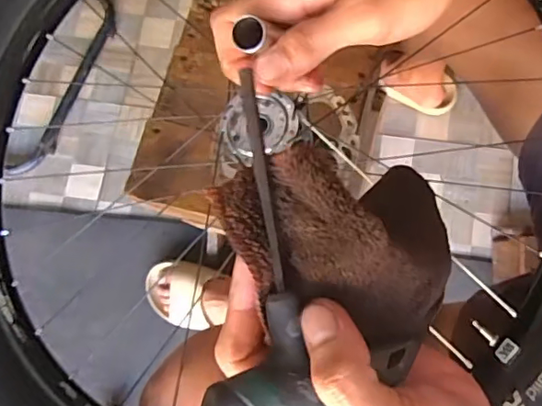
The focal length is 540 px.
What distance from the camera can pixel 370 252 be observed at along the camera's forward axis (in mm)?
229

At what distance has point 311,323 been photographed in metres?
0.23

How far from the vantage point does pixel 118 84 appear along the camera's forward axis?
1215 mm

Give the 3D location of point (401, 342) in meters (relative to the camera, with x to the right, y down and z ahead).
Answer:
(0.063, 0.065, 0.250)

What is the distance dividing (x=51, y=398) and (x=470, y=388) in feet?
1.28

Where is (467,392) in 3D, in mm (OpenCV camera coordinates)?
(100, 95, 265)

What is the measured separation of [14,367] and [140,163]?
255 millimetres

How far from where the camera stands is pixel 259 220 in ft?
0.79

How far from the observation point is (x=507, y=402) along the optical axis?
384 millimetres

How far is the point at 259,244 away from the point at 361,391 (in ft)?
0.24

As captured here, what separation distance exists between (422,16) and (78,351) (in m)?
1.02

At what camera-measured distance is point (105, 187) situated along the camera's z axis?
3.886 ft

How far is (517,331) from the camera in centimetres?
40.4

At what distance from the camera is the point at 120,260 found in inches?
45.77

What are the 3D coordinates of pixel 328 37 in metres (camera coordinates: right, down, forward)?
(0.032, -0.085, 0.273)

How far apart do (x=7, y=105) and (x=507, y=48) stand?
51.1 centimetres

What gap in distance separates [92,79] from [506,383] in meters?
1.05

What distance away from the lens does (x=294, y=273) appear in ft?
0.79
